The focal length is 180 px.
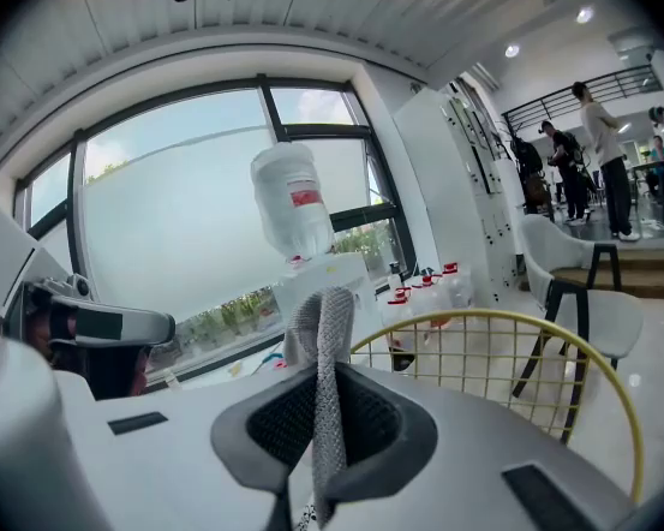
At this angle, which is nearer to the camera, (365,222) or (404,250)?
(365,222)

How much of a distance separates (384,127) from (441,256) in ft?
4.138

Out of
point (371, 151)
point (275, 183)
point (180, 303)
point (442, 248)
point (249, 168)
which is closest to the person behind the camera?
point (275, 183)

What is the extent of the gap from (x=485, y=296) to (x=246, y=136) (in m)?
2.166

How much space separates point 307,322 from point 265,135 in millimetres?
1629

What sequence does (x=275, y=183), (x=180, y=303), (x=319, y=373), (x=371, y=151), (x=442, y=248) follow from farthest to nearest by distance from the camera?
(x=371, y=151)
(x=442, y=248)
(x=180, y=303)
(x=275, y=183)
(x=319, y=373)

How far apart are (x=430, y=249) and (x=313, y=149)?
1.321 m

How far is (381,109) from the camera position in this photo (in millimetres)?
1367

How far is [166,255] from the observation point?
94.5cm

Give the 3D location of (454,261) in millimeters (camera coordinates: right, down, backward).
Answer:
(975, -43, -1293)

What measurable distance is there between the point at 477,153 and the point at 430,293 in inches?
48.28

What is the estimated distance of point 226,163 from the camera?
1119 mm

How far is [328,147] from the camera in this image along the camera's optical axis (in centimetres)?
148.1

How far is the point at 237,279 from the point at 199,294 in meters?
0.276

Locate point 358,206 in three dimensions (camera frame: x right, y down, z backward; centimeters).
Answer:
(23.9, -54.2, -161.3)

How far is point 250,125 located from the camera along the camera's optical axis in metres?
1.183

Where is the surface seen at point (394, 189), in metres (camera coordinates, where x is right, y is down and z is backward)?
(0.584, -0.721, -1.604)

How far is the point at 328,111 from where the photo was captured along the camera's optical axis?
1517 mm

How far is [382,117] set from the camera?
4.574ft

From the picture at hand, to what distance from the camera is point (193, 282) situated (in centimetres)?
103.1

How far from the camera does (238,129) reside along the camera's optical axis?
1.148 meters

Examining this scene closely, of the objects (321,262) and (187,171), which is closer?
(321,262)

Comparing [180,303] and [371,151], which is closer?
[180,303]
